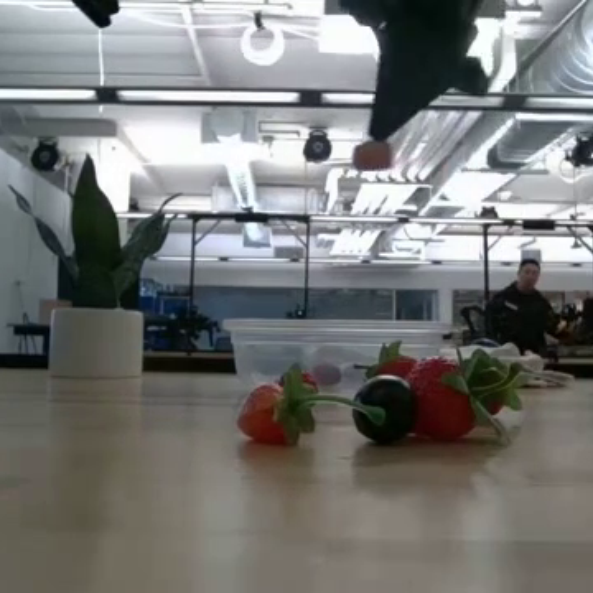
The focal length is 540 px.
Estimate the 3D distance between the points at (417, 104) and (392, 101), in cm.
2.1
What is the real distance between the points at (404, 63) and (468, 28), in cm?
5.1
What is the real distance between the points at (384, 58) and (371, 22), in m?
0.08
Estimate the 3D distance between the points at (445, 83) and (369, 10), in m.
0.09
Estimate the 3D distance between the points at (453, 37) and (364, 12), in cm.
7.8
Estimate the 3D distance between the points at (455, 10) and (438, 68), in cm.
3.8
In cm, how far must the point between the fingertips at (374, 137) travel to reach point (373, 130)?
0.6
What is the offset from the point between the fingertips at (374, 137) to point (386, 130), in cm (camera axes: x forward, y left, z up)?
-0.8, -0.8, 0.3
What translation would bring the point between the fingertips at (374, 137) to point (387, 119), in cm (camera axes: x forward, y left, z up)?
-1.4, -0.8, 1.0
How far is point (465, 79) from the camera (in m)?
0.47
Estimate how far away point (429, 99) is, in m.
0.42
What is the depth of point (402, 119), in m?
0.42
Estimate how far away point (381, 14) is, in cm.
44.0
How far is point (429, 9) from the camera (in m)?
0.34
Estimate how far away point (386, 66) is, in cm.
40.3
